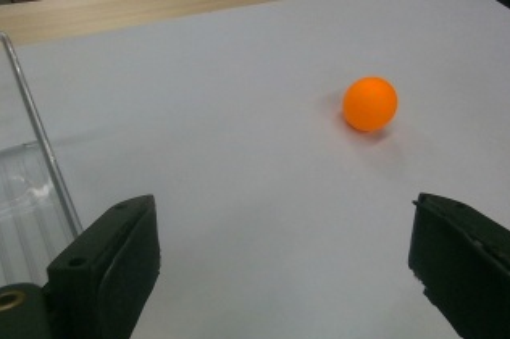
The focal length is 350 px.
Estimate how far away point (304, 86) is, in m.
0.296
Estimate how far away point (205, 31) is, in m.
0.317
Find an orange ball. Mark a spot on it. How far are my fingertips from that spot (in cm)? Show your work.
Where the fingertips would meet: pixel (280, 217), depth: about 11.4 cm
Orange ball: pixel (372, 105), depth: about 25.1 cm
Ahead = object depth - fingertip depth = 25.1 - 11.4 = 13.7 cm
Right of the fingertips: about 7.8 cm
Down from the fingertips: about -7.1 cm
Total distance = sqrt(ahead^2 + right^2 + down^2) = sqrt(13.7^2 + 7.8^2 + (-7.1)^2) = 17.3 cm
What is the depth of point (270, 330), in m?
0.176
